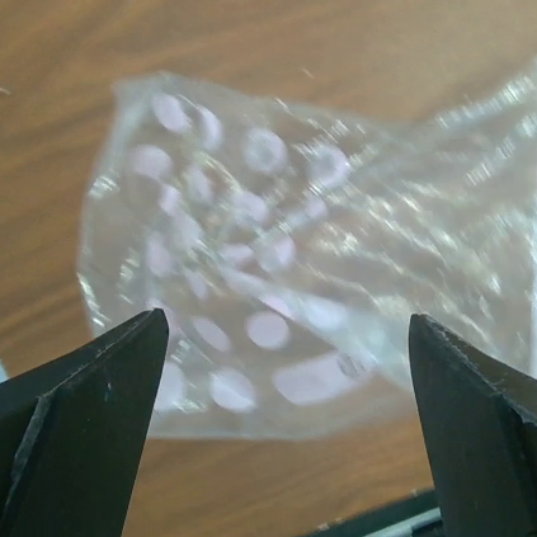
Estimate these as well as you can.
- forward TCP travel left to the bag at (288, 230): 15.0 cm.
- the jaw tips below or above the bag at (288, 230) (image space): Below.
